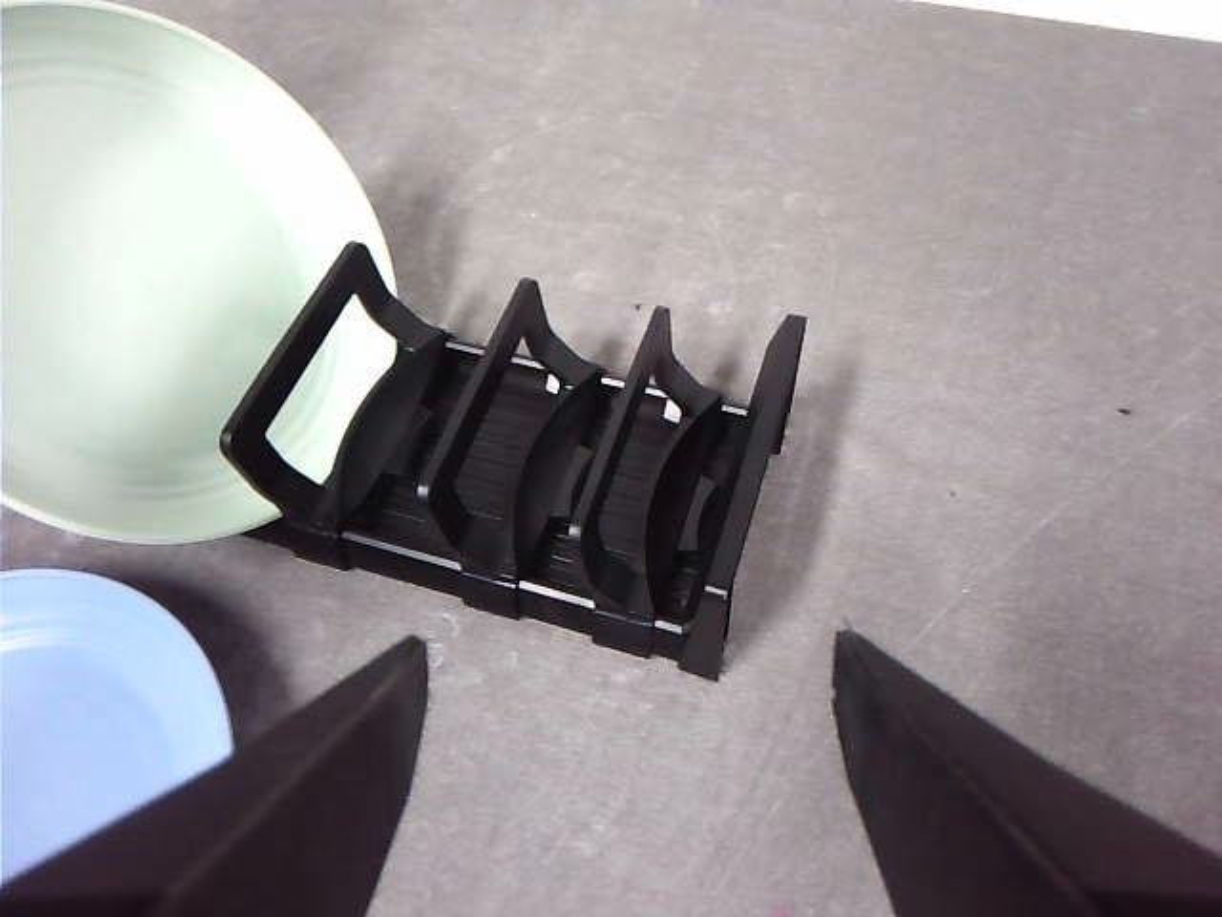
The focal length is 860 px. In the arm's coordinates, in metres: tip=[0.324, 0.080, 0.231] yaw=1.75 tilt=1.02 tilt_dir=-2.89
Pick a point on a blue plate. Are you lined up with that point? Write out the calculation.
Blue plate: at (111, 702)
Where the gripper would land if lowered vertically: (689, 916)
Offset right in the picture ≈ -0.217 m
Offset up in the picture ≈ 0.072 m
Picture right, in the arm's axes = (cos(yaw), sin(yaw)) = (cos(1.75), sin(1.75)) = (-0.178, 0.984)
Picture up, in the arm's axes = (-sin(yaw), cos(yaw)) = (-0.984, -0.178)
Move = offset right * picture right + offset up * picture up = -0.217 * (-0.178, 0.984) + 0.072 * (-0.984, -0.178) = (-0.032, -0.226) m
Goal = tip + move = (0.324, 0.080) + (-0.032, -0.226) = (0.292, -0.146) m
Distance to move = sqrt((-0.032)^2 + (-0.226)^2) = 0.228 m
Lined up (within 0.02 m)? 0.228 >= 0.02, so no
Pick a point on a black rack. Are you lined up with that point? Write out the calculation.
Black rack: at (545, 488)
Where the gripper would land if lowered vertically: (689, 916)
Offset right in the picture ≈ -0.053 m
Offset up in the picture ≈ 0.153 m
Picture right, in the arm's axes = (cos(yaw), sin(yaw)) = (cos(1.75), sin(1.75)) = (-0.178, 0.984)
Picture up, in the arm's axes = (-sin(yaw), cos(yaw)) = (-0.984, -0.178)
Move = offset right * picture right + offset up * picture up = -0.053 * (-0.178, 0.984) + 0.153 * (-0.984, -0.178) = (-0.141, -0.079) m
Goal = tip + move = (0.324, 0.080) + (-0.141, -0.079) = (0.183, 0.001) m
Distance to move = sqrt((-0.141)^2 + (-0.079)^2) = 0.162 m
Lined up (within 0.02 m)? 0.162 >= 0.02, so no
